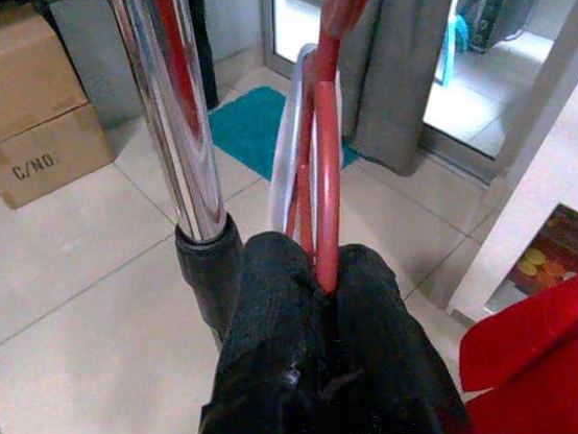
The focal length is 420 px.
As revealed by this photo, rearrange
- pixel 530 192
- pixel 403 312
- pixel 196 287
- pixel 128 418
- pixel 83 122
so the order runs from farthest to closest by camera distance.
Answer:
1. pixel 83 122
2. pixel 128 418
3. pixel 530 192
4. pixel 196 287
5. pixel 403 312

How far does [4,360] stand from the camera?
3.053ft

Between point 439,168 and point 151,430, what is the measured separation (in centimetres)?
104.1

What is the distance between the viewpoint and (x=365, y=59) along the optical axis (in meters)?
1.040

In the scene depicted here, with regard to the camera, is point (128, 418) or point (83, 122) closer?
point (128, 418)

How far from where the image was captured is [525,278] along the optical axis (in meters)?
0.805

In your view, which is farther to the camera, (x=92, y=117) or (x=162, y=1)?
(x=92, y=117)

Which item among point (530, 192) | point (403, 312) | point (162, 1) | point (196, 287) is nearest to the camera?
point (403, 312)

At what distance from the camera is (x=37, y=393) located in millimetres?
885

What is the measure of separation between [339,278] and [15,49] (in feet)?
3.895

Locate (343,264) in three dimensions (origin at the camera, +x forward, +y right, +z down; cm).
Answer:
(8.2, 1.0, 0.9)

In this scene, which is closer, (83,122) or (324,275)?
(324,275)

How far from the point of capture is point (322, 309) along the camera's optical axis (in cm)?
7.2

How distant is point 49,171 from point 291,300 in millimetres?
1347

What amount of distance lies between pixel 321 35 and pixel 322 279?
0.052m

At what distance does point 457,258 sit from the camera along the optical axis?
107.4 cm

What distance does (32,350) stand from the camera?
942mm

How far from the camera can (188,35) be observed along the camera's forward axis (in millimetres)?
121

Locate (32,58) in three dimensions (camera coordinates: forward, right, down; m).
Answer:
(1.007, -0.631, -0.389)

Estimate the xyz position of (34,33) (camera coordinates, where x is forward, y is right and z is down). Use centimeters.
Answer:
(100.5, -62.4, -44.9)

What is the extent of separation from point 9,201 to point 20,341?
45.1cm

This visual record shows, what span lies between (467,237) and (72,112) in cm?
113.2

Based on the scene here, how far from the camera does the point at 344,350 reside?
0.067m
